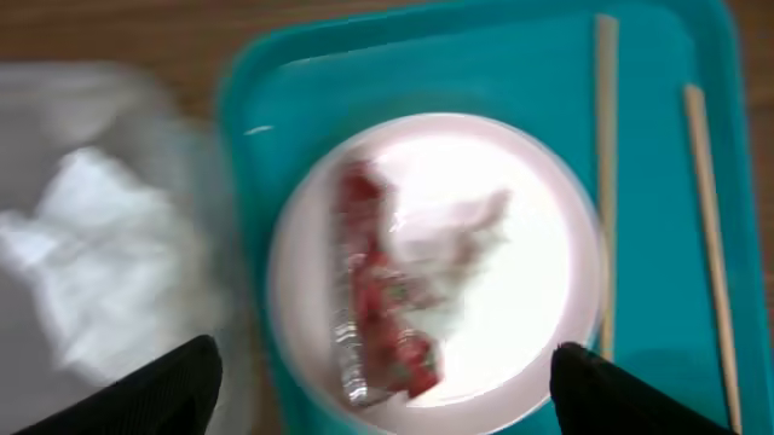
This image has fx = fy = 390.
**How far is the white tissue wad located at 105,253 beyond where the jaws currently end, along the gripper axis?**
9.6 cm

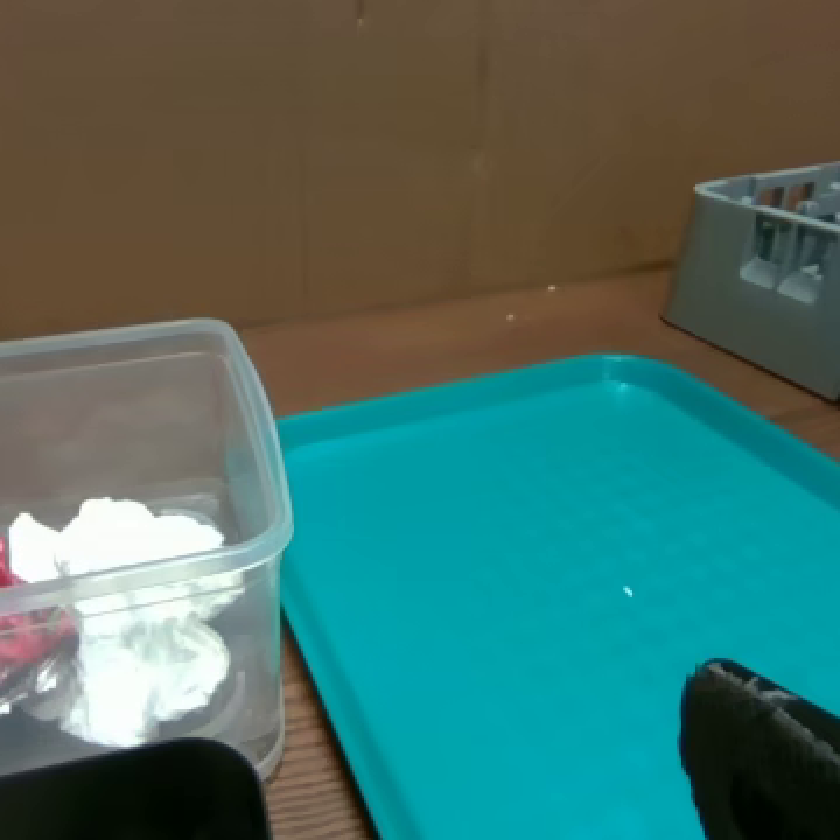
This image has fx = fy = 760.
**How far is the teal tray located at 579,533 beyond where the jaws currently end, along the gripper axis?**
24.5 cm

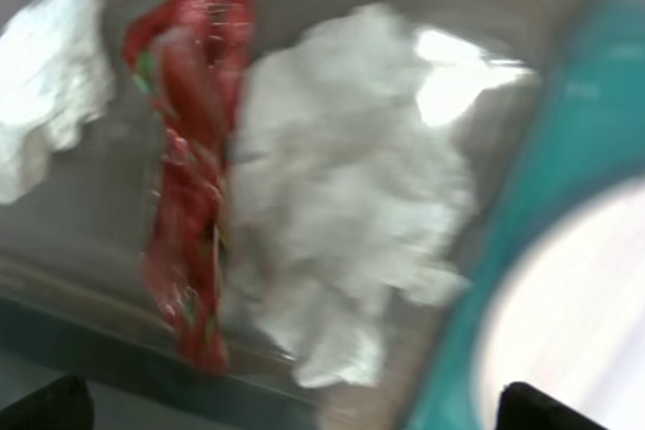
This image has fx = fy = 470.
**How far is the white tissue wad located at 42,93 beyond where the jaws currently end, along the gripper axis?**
9.8 cm

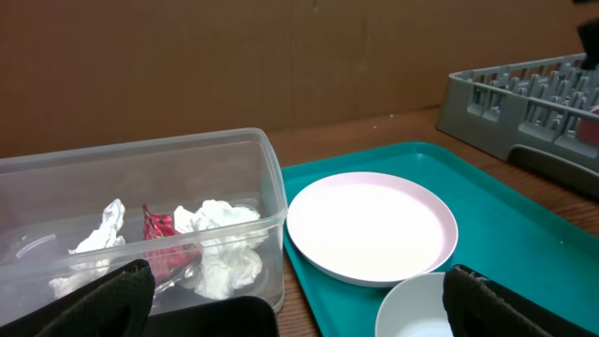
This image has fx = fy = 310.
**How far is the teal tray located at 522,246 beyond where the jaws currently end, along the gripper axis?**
18.5 cm

